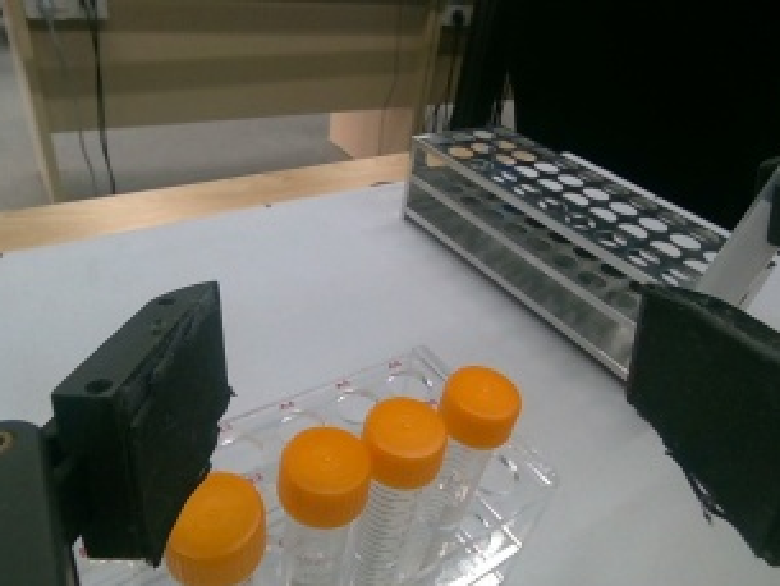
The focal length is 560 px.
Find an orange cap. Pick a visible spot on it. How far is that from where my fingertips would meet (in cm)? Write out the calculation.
Where the fingertips would meet: pixel (419, 316), depth ≈ 11.2 cm
Orange cap: pixel (323, 479), depth ≈ 12.0 cm
Ahead = object depth - fingertip depth = 12.0 - 11.2 = 0.8 cm
Right of the fingertips ≈ -2.0 cm
Down from the fingertips ≈ 3.5 cm
Total distance = √(ahead² + right² + down²) = √(0.8² + (-2.0)² + 3.5²) = 4.1 cm
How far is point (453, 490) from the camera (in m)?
0.161
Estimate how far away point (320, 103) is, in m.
1.716
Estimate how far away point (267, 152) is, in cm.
232.9
